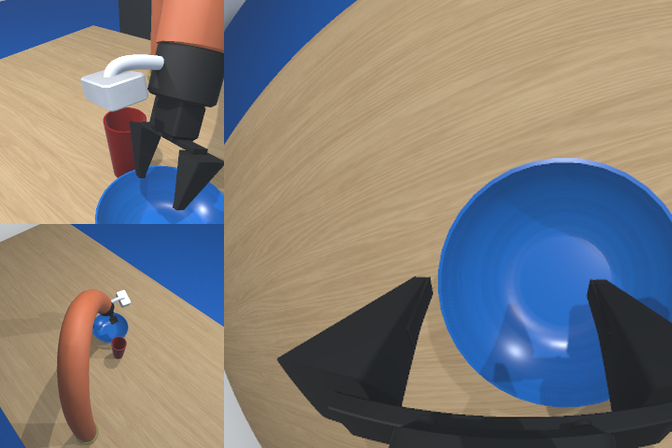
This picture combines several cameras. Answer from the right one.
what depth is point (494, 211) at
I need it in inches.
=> roughly 8.4 in
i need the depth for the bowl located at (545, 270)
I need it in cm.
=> roughly 21.9 cm
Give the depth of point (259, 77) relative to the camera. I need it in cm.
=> roughly 186.8 cm
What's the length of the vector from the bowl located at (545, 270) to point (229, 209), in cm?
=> roughly 66.5 cm
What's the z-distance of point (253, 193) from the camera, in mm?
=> roughly 459 mm
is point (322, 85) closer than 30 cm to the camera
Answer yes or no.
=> no
